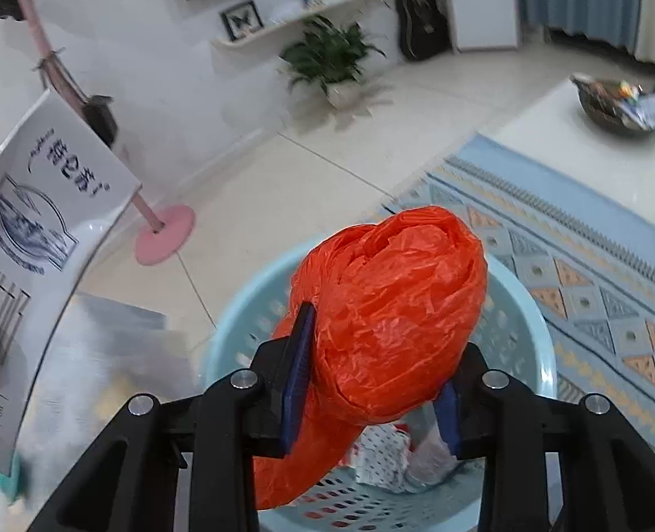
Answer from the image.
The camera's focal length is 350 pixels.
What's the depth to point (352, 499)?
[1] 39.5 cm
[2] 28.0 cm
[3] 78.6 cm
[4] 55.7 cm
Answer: 2
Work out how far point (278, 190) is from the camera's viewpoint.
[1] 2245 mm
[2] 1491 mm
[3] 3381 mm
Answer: 2
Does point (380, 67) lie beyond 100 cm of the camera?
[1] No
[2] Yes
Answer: 2
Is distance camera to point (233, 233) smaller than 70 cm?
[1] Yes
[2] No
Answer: 2
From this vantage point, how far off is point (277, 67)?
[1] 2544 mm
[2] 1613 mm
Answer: 2
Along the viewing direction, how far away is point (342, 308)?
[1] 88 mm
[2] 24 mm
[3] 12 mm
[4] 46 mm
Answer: 1
